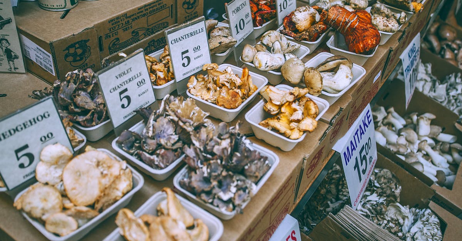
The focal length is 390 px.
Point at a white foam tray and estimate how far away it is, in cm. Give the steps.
Pixel: (215, 209)
Edge pixels: (189, 200), (278, 162)
Size in the image = √((278 − 189)² + (200 − 162)²) = 97 px
True size ≈ 14.9 cm
Depth = focal length × true size ÷ size in the image = 390 × 14.9 ÷ 97 = 59.9 cm
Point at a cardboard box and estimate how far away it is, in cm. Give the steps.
Pixel: (407, 197)
Edge pixels: (308, 235), (454, 217)
Size in the image = √((454 − 308)² + (235 − 217)²) = 147 px
True size ≈ 36.8 cm
Depth = focal length × true size ÷ size in the image = 390 × 36.8 ÷ 147 = 97.6 cm
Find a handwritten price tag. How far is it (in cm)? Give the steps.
Pixel: (358, 154)
Edge pixels: (353, 208), (367, 105)
Size in the image = √((367 − 353)² + (208 − 105)²) = 104 px
True size ≈ 23.5 cm
Depth = focal length × true size ÷ size in the image = 390 × 23.5 ÷ 104 = 88.1 cm
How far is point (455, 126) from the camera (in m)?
1.232
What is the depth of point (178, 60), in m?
0.749
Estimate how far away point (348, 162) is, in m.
0.838
